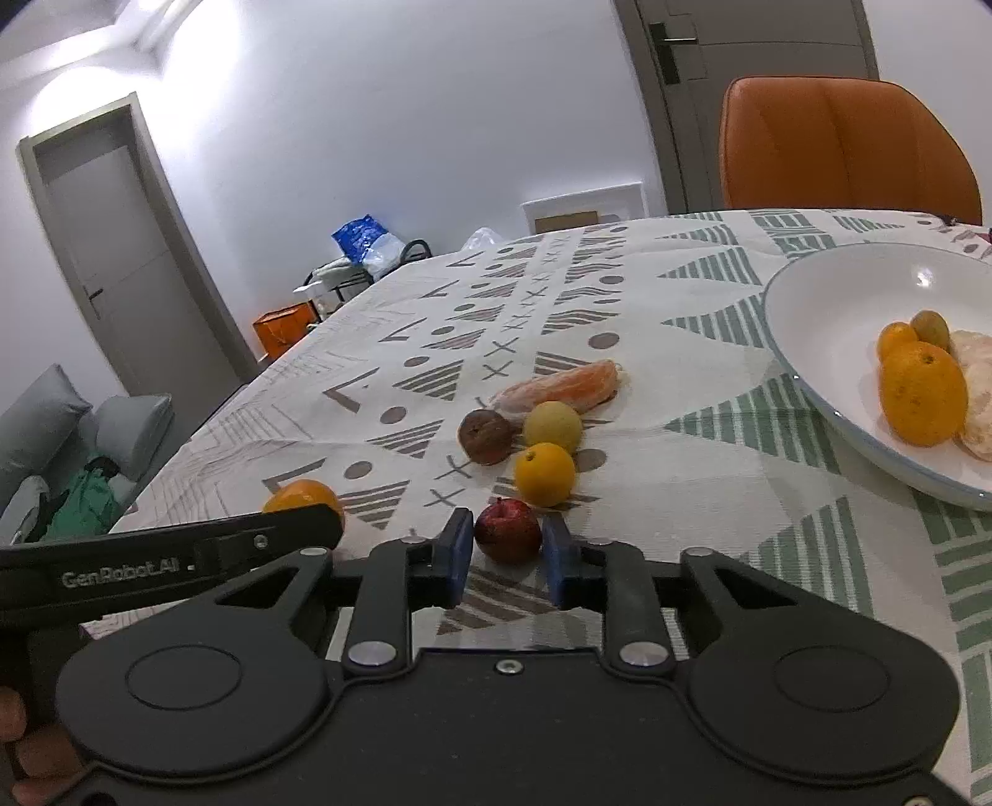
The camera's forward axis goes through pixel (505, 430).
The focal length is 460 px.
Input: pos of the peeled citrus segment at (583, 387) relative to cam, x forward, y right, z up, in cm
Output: (21.3, 3.4, 1.0)
